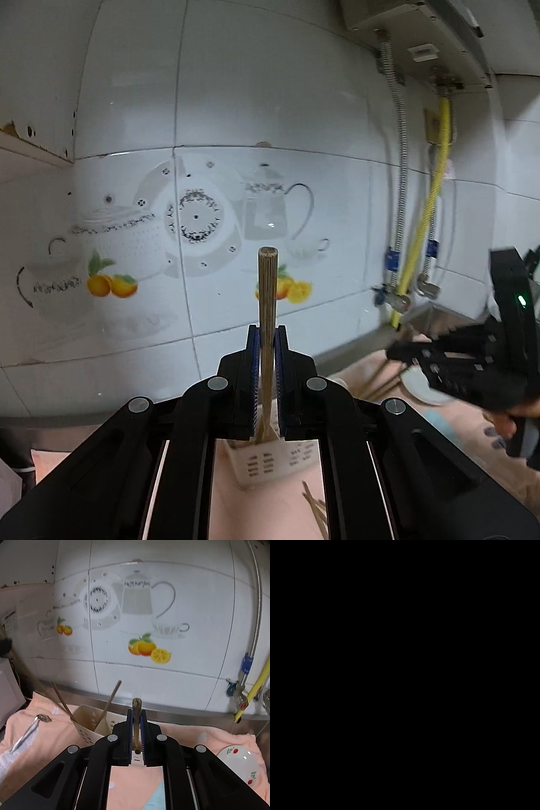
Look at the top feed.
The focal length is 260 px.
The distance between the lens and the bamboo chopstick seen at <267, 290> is 10.5 cm.
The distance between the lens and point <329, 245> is 40.9 cm.
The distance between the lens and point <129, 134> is 22.9 cm.
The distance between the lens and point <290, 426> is 6.7 cm.
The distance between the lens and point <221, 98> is 26.5 cm.
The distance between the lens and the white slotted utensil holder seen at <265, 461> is 27.1 cm.
